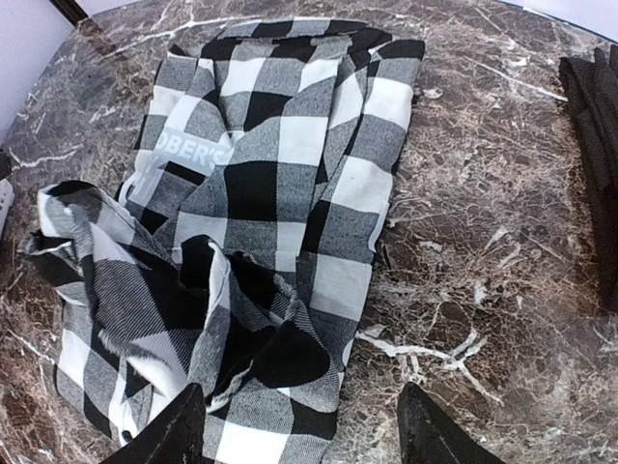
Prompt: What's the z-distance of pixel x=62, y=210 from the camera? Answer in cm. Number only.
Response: 15.5

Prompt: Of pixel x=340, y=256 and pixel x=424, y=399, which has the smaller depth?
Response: pixel x=424, y=399

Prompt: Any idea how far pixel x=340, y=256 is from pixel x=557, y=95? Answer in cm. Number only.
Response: 25.1

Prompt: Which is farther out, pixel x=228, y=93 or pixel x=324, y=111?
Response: pixel x=228, y=93

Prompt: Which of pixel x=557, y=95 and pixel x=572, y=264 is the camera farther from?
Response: pixel x=557, y=95

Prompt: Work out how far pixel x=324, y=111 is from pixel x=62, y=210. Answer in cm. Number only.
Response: 18.4

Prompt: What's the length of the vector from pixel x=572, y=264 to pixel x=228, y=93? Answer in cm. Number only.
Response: 31.5

